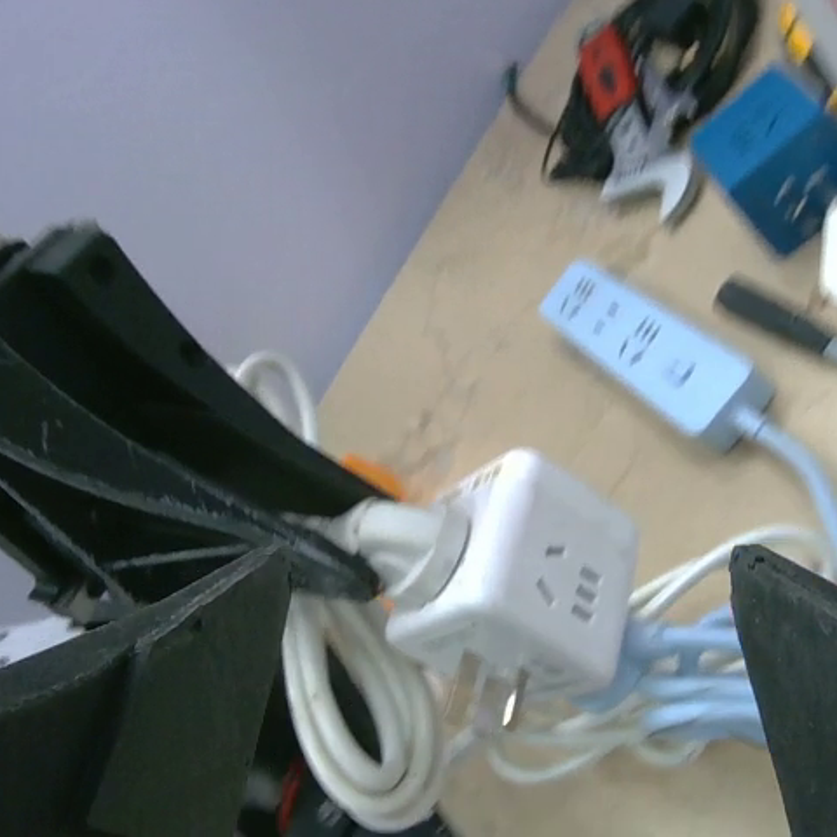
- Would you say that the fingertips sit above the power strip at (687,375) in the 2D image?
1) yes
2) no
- 2)
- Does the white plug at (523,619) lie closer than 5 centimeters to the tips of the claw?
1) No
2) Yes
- 1)
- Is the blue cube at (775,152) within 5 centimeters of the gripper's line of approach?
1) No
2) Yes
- 1)
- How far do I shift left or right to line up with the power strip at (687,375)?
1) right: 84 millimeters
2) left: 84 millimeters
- 1)
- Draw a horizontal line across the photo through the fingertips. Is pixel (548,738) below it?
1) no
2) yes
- 2)
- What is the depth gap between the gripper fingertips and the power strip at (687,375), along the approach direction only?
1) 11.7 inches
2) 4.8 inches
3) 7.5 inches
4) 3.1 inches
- 3)
